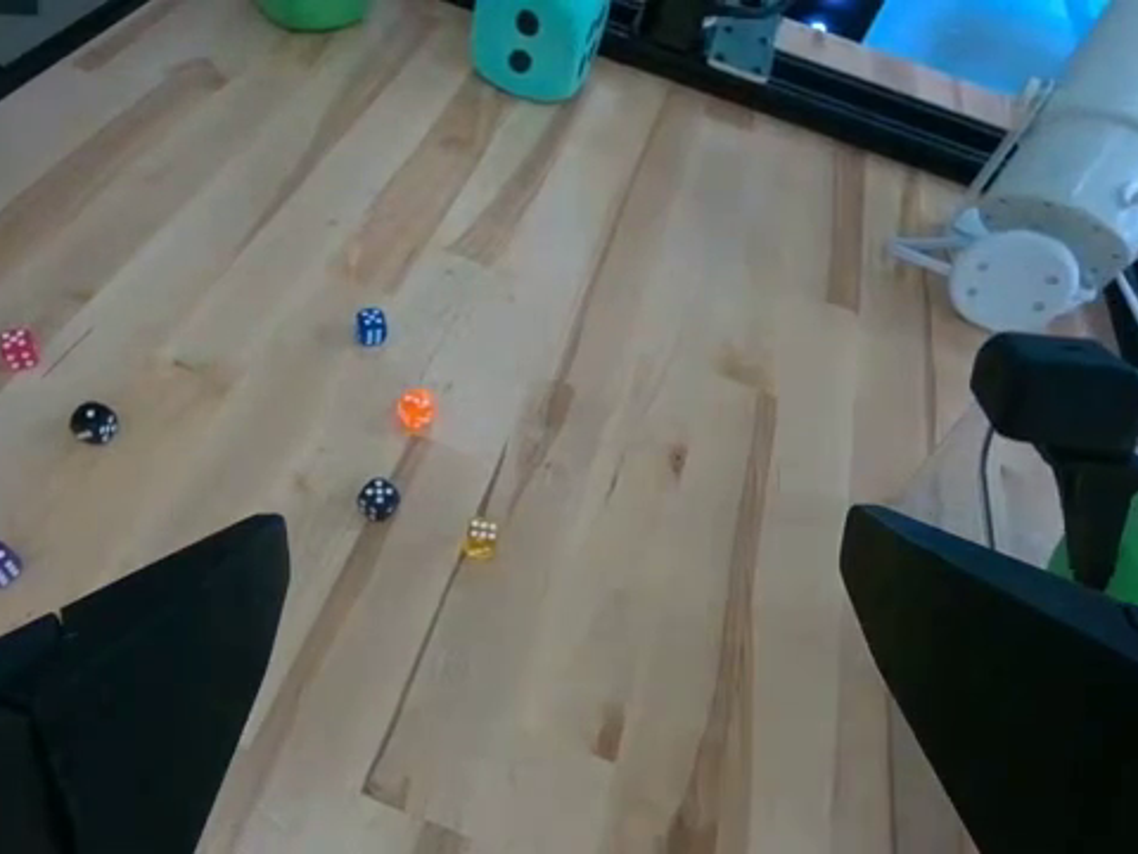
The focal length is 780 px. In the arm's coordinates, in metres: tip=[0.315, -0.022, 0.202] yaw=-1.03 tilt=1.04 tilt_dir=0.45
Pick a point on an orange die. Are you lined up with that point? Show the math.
Orange die: pixel (416, 402)
Spot straight below the gripper: (448, 844)
Offset right in the image ~ -0.027 m
Offset up in the image ~ 0.185 m
Image right, in the arm's axes = (cos(yaw), sin(yaw)) = (cos(-1.03), sin(-1.03)) = (0.515, -0.857)
Image up, in the arm's axes = (-sin(yaw), cos(yaw)) = (0.857, 0.515)
Move = offset right * image right + offset up * image up = -0.027 * (0.515, -0.857) + 0.185 * (0.857, 0.515) = (0.145, 0.118) m
Goal = tip + move = (0.315, -0.022) + (0.145, 0.118) = (0.460, 0.096) m
Distance to move = sqrt(0.145**2 + 0.118**2) = 0.187 m
Lined up (within 0.02 m)? 0.187 >= 0.02, so no
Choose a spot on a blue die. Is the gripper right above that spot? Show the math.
Blue die: pixel (368, 319)
Spot straight below the gripper: (448, 844)
Offset right in the image ~ -0.055 m
Offset up in the image ~ 0.233 m
Image right, in the arm's axes = (cos(yaw), sin(yaw)) = (cos(-1.03), sin(-1.03)) = (0.515, -0.857)
Image up, in the arm's axes = (-sin(yaw), cos(yaw)) = (0.857, 0.515)
Move = offset right * image right + offset up * image up = -0.055 * (0.515, -0.857) + 0.233 * (0.857, 0.515) = (0.171, 0.167) m
Goal = tip + move = (0.315, -0.022) + (0.171, 0.167) = (0.486, 0.145) m
Distance to move = sqrt(0.171**2 + 0.167**2) = 0.239 m
Lined up (within 0.02 m)? 0.239 >= 0.02, so no
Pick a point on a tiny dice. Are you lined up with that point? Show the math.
Tiny dice: pixel (17, 342)
Spot straight below the gripper: (448, 844)
Offset right in the image ~ -0.208 m
Offset up in the image ~ 0.191 m
Image right, in the arm's axes = (cos(yaw), sin(yaw)) = (cos(-1.03), sin(-1.03)) = (0.515, -0.857)
Image up, in the arm's axes = (-sin(yaw), cos(yaw)) = (0.857, 0.515)
Move = offset right * image right + offset up * image up = -0.208 * (0.515, -0.857) + 0.191 * (0.857, 0.515) = (0.057, 0.277) m
Goal = tip + move = (0.315, -0.022) + (0.057, 0.277) = (0.372, 0.255) m
Distance to move = sqrt(0.057**2 + 0.277**2) = 0.283 m
Lined up (within 0.02 m)? 0.283 >= 0.02, so no
